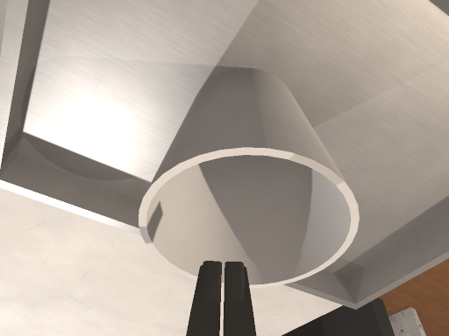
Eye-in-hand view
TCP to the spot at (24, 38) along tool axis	3 inches
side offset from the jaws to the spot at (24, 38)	left: 3 inches
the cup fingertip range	3 inches
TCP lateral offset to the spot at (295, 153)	right: 1 inch
